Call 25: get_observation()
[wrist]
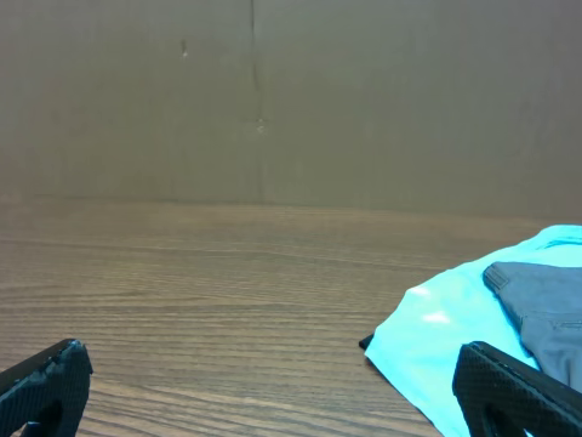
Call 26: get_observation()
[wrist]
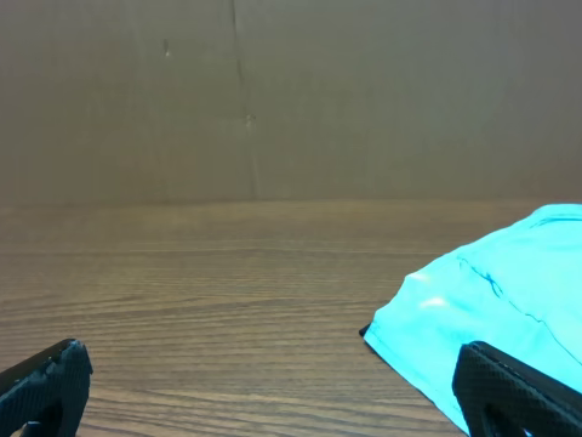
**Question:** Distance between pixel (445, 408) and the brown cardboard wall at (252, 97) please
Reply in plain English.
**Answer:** That's roughly 0.449 meters.

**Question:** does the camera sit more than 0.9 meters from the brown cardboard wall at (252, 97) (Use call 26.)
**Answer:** no

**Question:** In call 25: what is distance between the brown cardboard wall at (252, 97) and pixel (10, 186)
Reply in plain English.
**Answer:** 0.486 meters or so.

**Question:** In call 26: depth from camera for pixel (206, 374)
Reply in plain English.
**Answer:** 0.323 meters.

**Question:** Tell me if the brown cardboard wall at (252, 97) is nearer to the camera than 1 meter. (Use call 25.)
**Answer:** yes

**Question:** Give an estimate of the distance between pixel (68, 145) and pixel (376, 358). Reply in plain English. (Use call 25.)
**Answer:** I'd say 0.585 meters.

